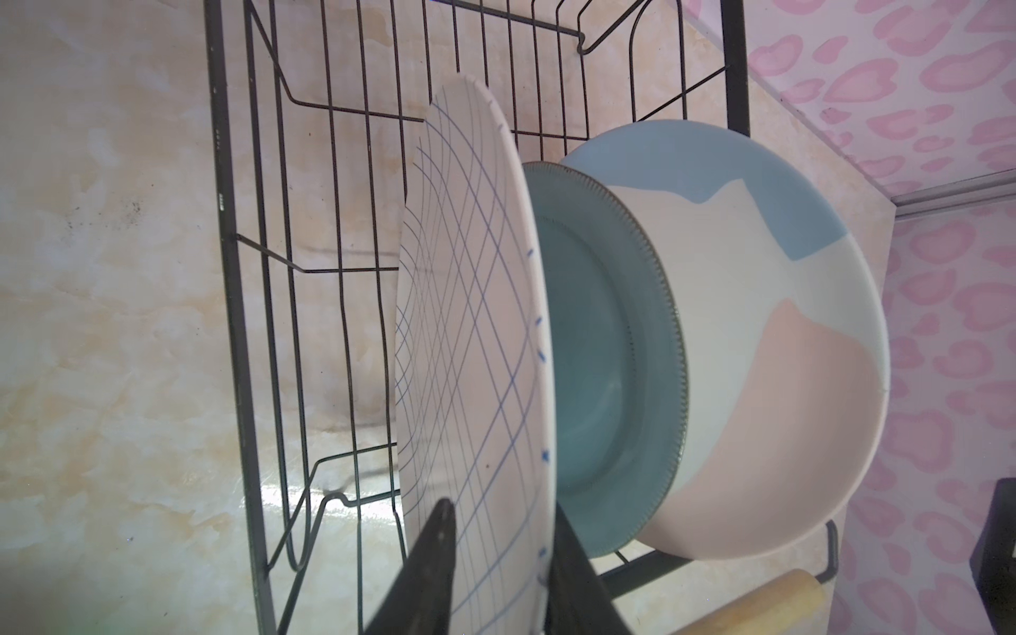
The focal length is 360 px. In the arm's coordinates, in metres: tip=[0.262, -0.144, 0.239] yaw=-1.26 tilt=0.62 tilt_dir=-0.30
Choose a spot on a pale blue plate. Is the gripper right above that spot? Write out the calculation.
Pale blue plate: at (615, 329)
Where the gripper would land: (491, 522)
Gap right in the picture: about 0.086 m
Gap up in the picture: about 0.048 m
Picture right, in the arm's axes = (cos(yaw), sin(yaw)) = (cos(-1.26), sin(-1.26)) = (0.306, -0.952)
Picture up, in the arm's axes = (-sin(yaw), cos(yaw)) = (0.952, 0.306)
Move = gap right * picture right + gap up * picture up = 0.086 * (0.306, -0.952) + 0.048 * (0.952, 0.306) = (0.072, -0.067) m
Goal = tip + move = (0.262, -0.144) + (0.072, -0.067) = (0.334, -0.211) m
Length of the move = sqrt(0.072^2 + (-0.067)^2) = 0.098 m
Lined up (within 0.02 m)? 0.098 >= 0.02, so no
